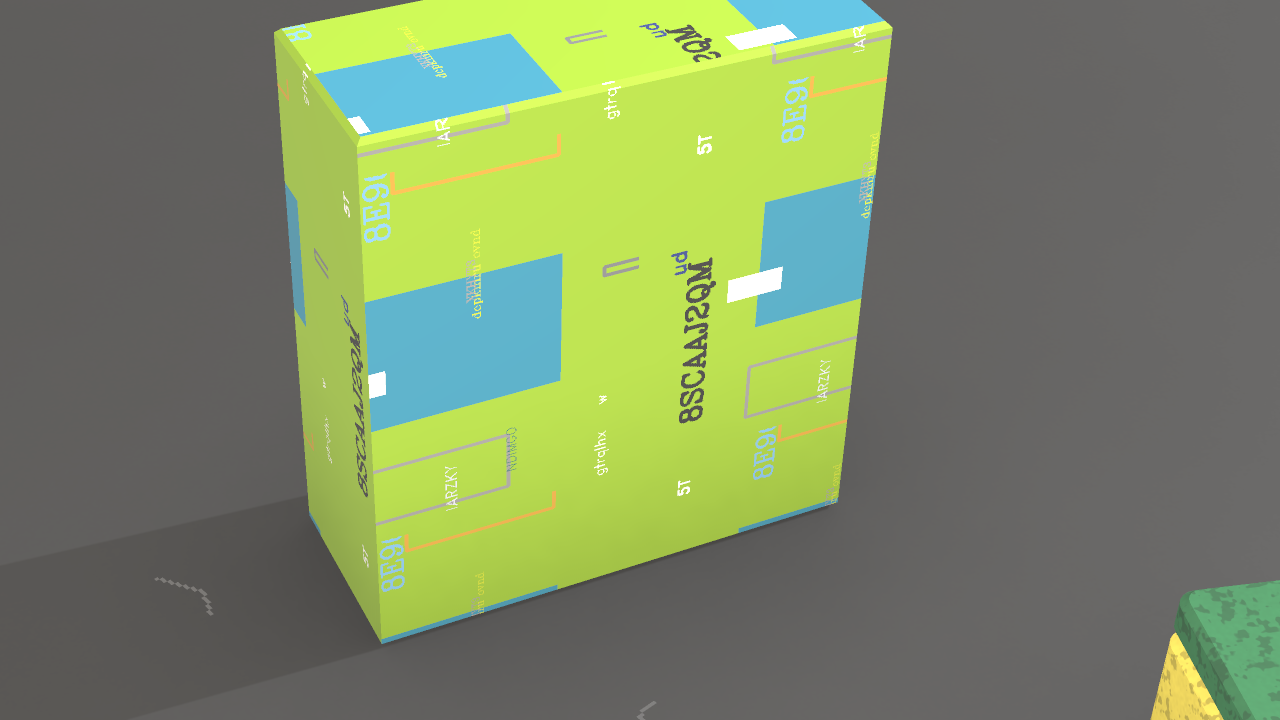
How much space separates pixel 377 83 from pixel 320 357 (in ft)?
0.158

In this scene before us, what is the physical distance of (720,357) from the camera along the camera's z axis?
320mm

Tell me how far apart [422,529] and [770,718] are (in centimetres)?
5.6

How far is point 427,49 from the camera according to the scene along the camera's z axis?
0.948 feet

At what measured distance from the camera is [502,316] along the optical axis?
0.297 metres

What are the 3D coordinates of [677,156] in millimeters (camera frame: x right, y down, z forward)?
(5, -27, 295)

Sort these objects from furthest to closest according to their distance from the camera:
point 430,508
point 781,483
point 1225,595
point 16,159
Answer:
1. point 16,159
2. point 781,483
3. point 430,508
4. point 1225,595

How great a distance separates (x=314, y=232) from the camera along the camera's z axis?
0.982 ft

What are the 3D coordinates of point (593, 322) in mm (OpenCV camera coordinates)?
(-6, -5, 305)

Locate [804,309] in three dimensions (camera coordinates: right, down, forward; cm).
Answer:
(2.4, -0.7, 32.3)

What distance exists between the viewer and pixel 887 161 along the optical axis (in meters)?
0.432

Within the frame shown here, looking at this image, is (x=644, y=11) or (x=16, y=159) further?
(x=16, y=159)

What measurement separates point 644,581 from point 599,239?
6.3cm

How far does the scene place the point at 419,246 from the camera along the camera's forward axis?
284mm

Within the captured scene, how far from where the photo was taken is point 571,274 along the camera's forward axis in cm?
29.9

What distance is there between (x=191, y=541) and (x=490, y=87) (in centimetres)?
9.8

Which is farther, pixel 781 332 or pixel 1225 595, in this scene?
pixel 781 332

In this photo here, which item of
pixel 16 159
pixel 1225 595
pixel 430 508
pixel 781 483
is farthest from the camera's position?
pixel 16 159

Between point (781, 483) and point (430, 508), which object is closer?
point (430, 508)

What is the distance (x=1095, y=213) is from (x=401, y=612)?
0.551 feet

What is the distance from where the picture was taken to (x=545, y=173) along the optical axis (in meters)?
0.287

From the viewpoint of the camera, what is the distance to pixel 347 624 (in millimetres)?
326
